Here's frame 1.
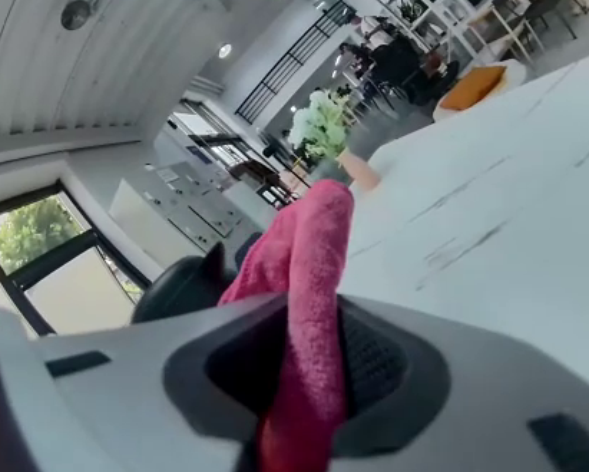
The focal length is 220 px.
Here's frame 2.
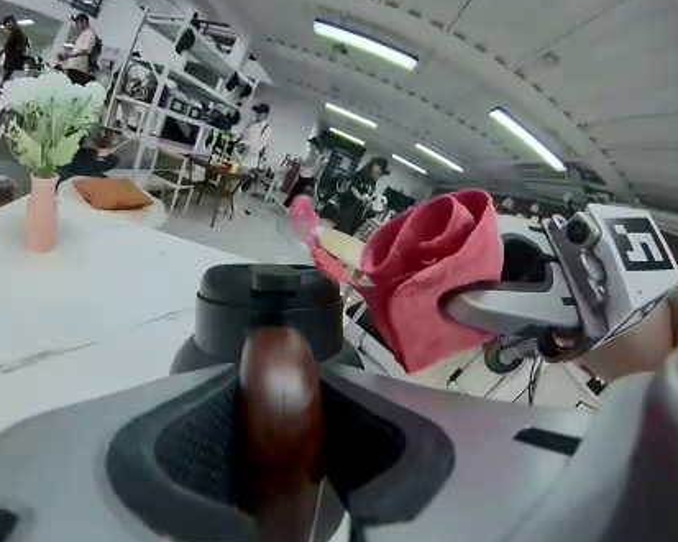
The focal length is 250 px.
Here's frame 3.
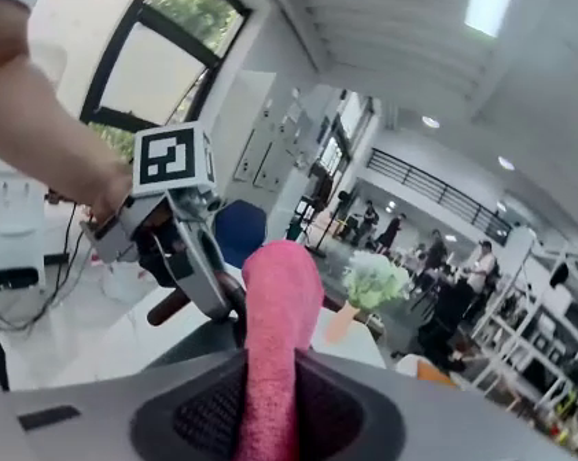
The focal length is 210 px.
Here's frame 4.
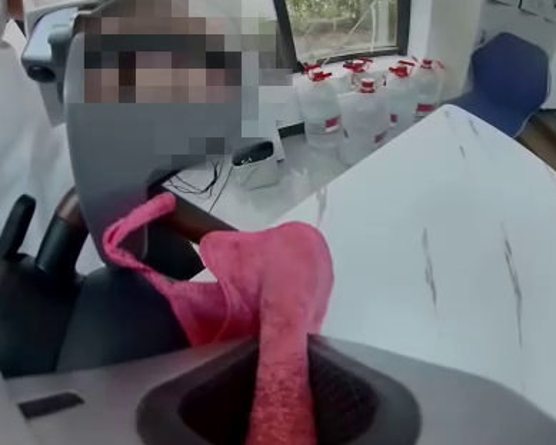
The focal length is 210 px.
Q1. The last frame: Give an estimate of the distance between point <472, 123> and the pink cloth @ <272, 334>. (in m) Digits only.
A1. 0.53

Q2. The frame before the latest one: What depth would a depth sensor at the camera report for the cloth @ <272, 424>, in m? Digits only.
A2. 0.07

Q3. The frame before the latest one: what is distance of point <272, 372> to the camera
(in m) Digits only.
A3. 0.08

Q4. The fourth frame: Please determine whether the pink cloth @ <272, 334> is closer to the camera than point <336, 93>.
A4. Yes

